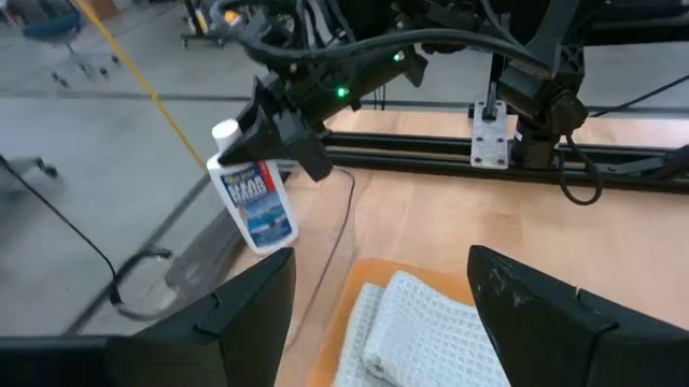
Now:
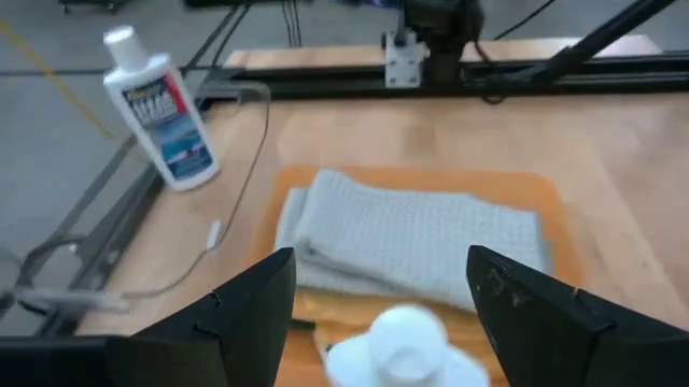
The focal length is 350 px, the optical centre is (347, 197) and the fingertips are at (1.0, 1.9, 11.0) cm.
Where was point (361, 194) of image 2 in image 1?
[437, 305]
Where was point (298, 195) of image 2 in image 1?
[372, 294]
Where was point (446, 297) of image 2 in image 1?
out of view
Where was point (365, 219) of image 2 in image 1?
[440, 337]
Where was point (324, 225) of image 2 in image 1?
[396, 339]
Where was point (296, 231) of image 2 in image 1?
[367, 344]
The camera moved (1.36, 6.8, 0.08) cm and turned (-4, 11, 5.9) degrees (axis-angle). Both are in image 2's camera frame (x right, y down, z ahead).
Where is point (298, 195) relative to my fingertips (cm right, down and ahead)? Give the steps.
Same point in image 1: (372, 294)
Lens distortion: small
Corrected for the turn = (372, 294) rotated by (4, -11, -5.9) degrees = (313, 269)
Shift in y = 269 - 195 = 74 px
Pixels from centre = 269 - 197 = 72 px
Depth = (focal length * move down - pixels from centre * move ahead) / shift = (350 * 6.8 - 72 * 0.08) / 74 = (2380 - 5.76) / 74 = 2374.24 / 74 = 32.1 cm
Right of the camera = (x - centre x) * depth / focal length = (298 - 347) * 32.1 / 350 = -4.5 cm
Down from the camera = (y - centre y) * depth / focal length = (195 - 197) * 32.1 / 350 = -0.2 cm
Offset = (right, down, depth) - fingertips = (-4.5, -0.2, 32.1) - (1.0, 1.9, 11.0) = (-5.5, -2.1, 21.1) cm
Would the fingertips close on that exact spot? no
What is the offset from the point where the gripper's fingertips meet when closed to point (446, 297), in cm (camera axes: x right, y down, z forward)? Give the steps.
Same point in image 1: out of view, so can't triangulate
Depth ≈ 24.2 cm
Right of the camera = (x - centre x) * depth / focal length = (446 - 347) * 24.2 / 350 = 6.8 cm
Down from the camera = (y - centre y) * depth / focal length = (297 - 197) * 24.2 / 350 = 6.9 cm
Offset = (right, down, depth) - fingertips = (6.8, 6.9, 24.2) - (1.0, 1.9, 11.0) = (5.8, 5.0, 13.2) cm
Would the fingertips close on that exact spot? no
